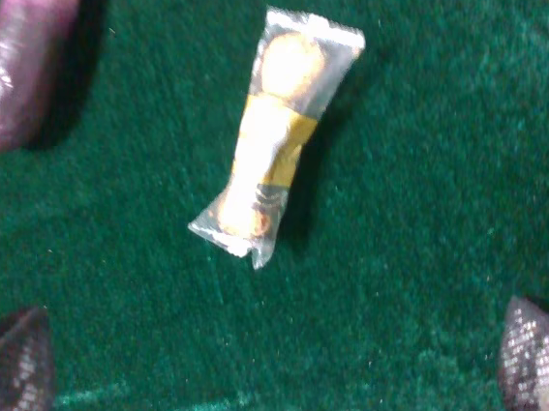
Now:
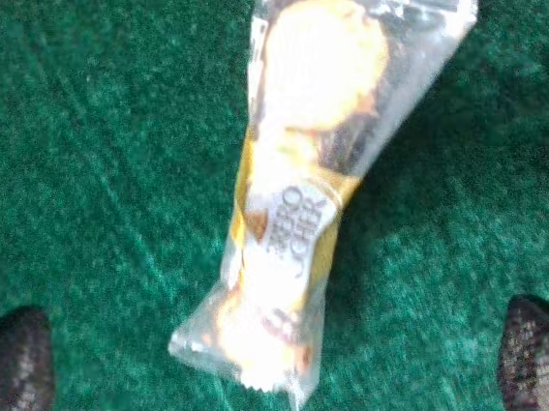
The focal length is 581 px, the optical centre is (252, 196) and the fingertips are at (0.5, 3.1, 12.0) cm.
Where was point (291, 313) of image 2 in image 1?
[257, 188]
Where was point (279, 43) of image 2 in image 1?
[271, 52]
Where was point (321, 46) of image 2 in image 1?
[289, 54]
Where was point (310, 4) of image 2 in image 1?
[287, 35]
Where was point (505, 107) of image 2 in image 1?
[395, 108]
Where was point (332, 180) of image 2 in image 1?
[287, 114]
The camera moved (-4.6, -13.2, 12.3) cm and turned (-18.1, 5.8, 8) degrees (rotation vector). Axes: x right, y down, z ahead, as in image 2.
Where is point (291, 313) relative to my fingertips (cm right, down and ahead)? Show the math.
Match in image 1: (257, 188)
Lens distortion: small
Without the rotation = (257, 188) rotated by (18.1, -5.8, -8) degrees = (182, 1)
Shift in y = 1 - 313 = -312 px
Pixels from centre = 1 - 196 = -195 px
Depth = (focal length * move down - pixels from centre * move ahead) / shift = (581 * (-13.2) - (-195) * 12.3) / (-312) = (-7669.2 - (-2398.5)) / (-312) = -5270.7 / (-312) = 16.9 cm
Right of the camera = (x - centre x) * depth / focal length = (291 - 252) * 16.9 / 581 = 1.1 cm
Down from the camera = (y - centre y) * depth / focal length = (313 - 196) * 16.9 / 581 = 3.4 cm
Offset = (right, down, depth) - fingertips = (1.1, 3.4, 16.9) - (0.5, 3.1, 12.0) = (0.6, 0.3, 4.9) cm
Is that point where the fingertips would close? no
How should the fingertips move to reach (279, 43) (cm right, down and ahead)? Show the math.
Match in image 1: (271, 52)
Lens distortion: small
Without the rotation = (271, 52) rotated by (18.1, -5.8, -8) degrees = (173, -165)
Shift in y = -165 - 43 = -208 px
Pixels from centre = -165 - 196 = -361 px
Depth = (focal length * move down - pixels from centre * move ahead) / shift = (581 * (-13.2) - (-361) * 12.3) / (-208) = (-7669.2 - (-4440.3)) / (-208) = -3228.9 / (-208) = 15.5 cm
Right of the camera = (x - centre x) * depth / focal length = (279 - 252) * 15.5 / 581 = 0.7 cm
Down from the camera = (y - centre y) * depth / focal length = (43 - 196) * 15.5 / 581 = -4.1 cm
Offset = (right, down, depth) - fingertips = (0.7, -4.1, 15.5) - (0.5, 3.1, 12.0) = (0.2, -7.2, 3.5) cm
Is that point where the fingertips would close? no
